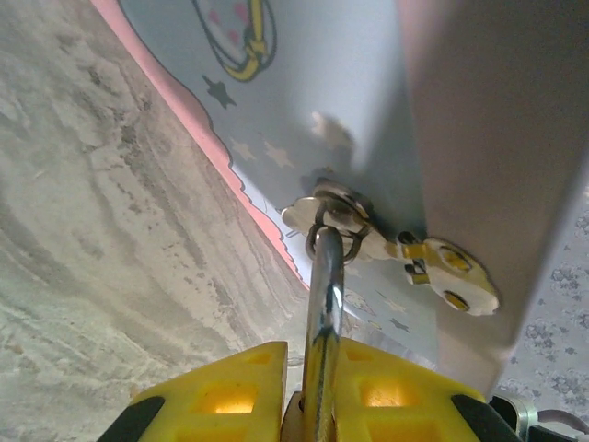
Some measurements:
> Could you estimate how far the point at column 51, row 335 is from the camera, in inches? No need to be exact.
3 in
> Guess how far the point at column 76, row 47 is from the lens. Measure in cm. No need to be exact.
6 cm
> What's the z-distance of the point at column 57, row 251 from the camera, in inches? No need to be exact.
3 in
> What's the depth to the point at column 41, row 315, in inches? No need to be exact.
3 in
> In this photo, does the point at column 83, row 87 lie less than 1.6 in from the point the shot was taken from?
no
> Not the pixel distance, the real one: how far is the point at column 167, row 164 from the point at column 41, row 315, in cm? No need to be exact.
4 cm
